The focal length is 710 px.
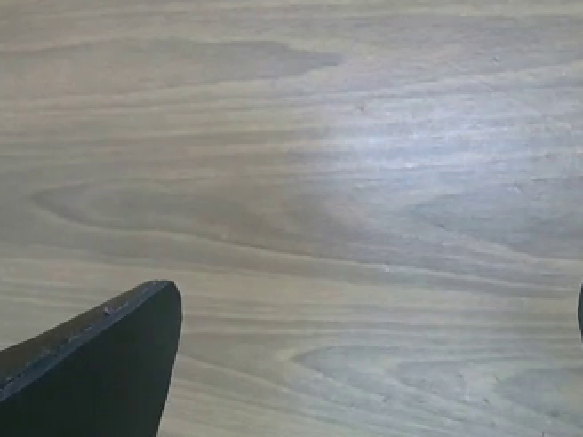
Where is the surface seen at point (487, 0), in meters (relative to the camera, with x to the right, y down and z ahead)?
(0.076, -0.084, 0.262)

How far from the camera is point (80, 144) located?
37.7 centimetres

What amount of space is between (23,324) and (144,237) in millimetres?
97

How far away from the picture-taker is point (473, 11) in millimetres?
265

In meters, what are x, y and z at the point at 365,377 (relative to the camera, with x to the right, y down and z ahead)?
(0.031, 0.066, 0.293)

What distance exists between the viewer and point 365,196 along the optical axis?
0.292m

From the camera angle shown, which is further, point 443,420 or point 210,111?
point 210,111

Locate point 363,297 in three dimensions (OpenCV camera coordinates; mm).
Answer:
(31, 33, 293)

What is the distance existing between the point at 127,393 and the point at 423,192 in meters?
0.176

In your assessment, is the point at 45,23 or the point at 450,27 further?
the point at 45,23

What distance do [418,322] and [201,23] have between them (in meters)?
0.171

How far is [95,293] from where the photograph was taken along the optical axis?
1.226 feet

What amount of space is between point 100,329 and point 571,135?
190mm

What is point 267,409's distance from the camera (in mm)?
320

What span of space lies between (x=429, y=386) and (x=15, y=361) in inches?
7.97

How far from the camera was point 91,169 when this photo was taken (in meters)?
0.373

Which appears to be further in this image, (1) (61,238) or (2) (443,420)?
(1) (61,238)

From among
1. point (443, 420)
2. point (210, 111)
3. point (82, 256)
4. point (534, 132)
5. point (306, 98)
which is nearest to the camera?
point (534, 132)

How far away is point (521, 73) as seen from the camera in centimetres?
25.6

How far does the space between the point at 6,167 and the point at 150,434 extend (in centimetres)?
30.4

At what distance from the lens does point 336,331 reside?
0.984 feet

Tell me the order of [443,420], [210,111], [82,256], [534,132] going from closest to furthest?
[534,132]
[443,420]
[210,111]
[82,256]

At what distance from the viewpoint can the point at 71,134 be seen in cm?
38.0
